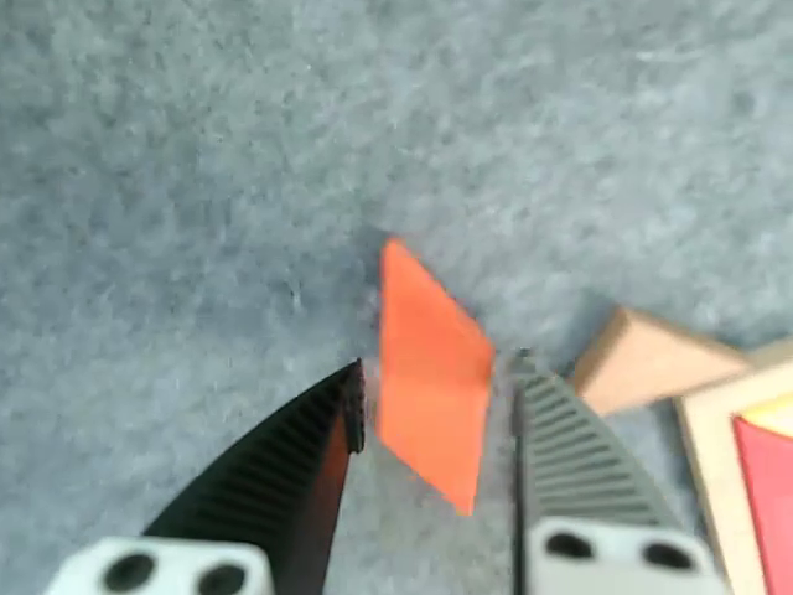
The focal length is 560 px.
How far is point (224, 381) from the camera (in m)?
0.137
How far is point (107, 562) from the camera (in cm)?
7.2
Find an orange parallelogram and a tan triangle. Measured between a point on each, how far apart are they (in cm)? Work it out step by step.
Orange parallelogram: at (428, 372), depth ≈ 12.8 cm
Tan triangle: at (644, 360), depth ≈ 12.4 cm
Difference across the image ≈ 4.8 cm
Depth difference = 12.8 - 12.4 = 0.4 cm
Total distance = √(difference across the image² + depth difference²) = √(4.8² + 0.4²) = 4.8 cm
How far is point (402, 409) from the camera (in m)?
0.130
